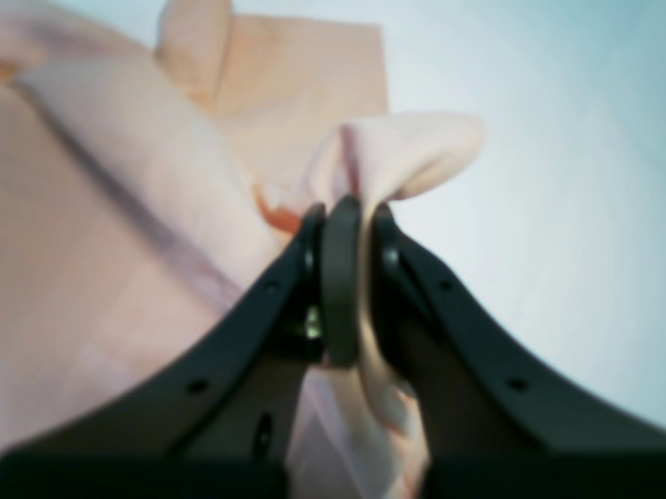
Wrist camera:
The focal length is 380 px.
Q1. Estimate, in the real 3D scene, the distance from point x=542, y=47 to point x=535, y=41. Use mm.
A1. approx 8 millimeters

Q2. What's the depth to point x=443, y=214, in mm?
A2. Its depth is about 265 millimeters.

Q3. Find the distance between point x=9, y=211 and the camera. Use mm.
A3. Approximately 221 millimeters.

Q4. Is the distance from the camera to point x=532, y=73 smaller than the distance from the camera to point x=603, y=307?
A4. No.

Q5. depth of point x=535, y=41
Use mm.
A5. That's 325 millimeters.

Q6. Report the depth value at point x=318, y=23. Use mm.
A6. Its depth is about 293 millimeters.

